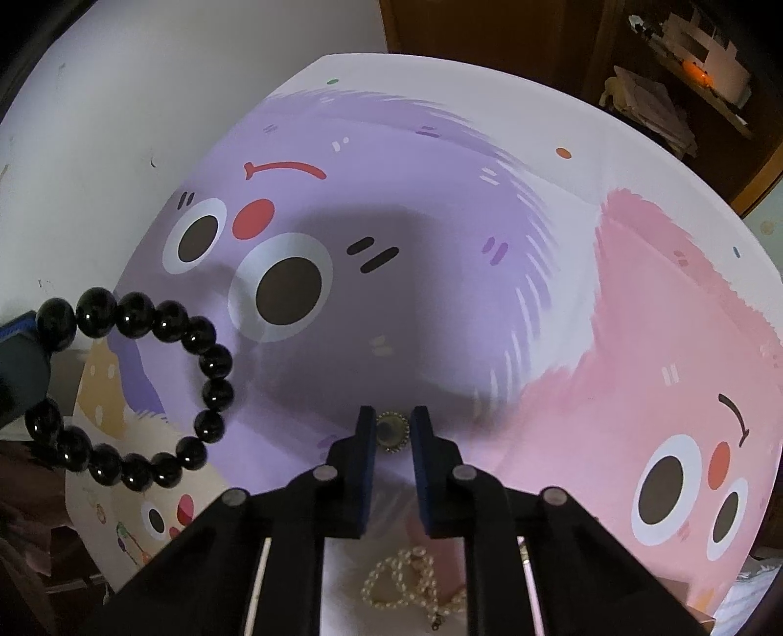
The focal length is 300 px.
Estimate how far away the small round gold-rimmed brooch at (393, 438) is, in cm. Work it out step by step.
Physical span ≈ 1.9 cm
Opposite edges: (393, 411), (393, 453)
Span in pixels = 453 − 411 = 42 px
Depth = focal length × physical span ÷ span in pixels = 300 × 1.9 ÷ 42 = 13.6 cm
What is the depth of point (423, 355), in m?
0.139
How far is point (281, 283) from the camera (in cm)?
15.8
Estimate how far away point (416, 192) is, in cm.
16.4
